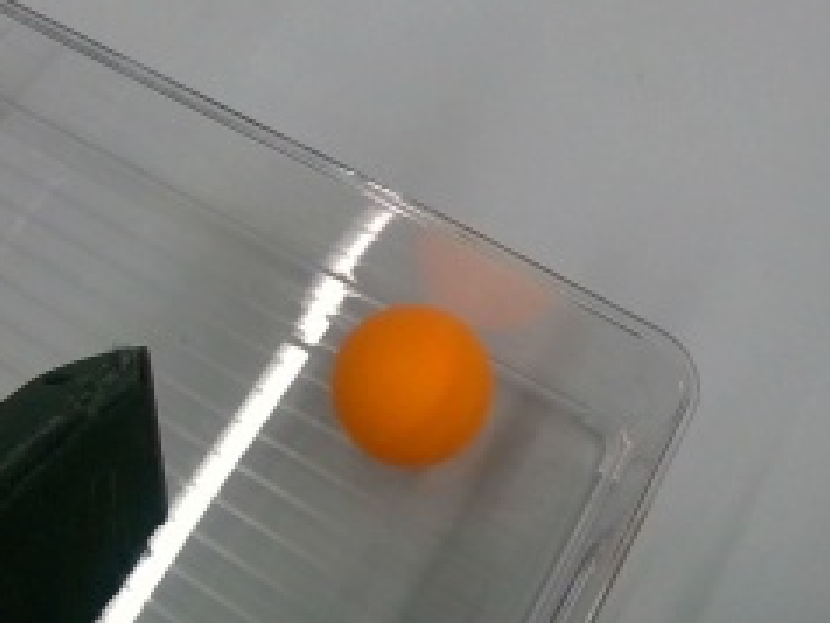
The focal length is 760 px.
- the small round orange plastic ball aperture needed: 3.8 cm
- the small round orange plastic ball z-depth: 18.0 cm
